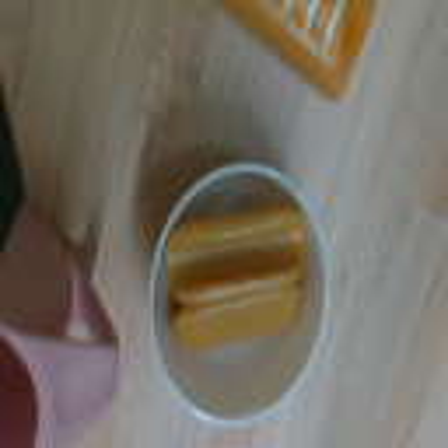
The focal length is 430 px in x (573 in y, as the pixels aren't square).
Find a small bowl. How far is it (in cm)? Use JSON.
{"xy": [239, 383], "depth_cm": 24.2}
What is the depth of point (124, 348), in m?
0.26
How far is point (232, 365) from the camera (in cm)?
24.8
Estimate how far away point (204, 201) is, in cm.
24.0
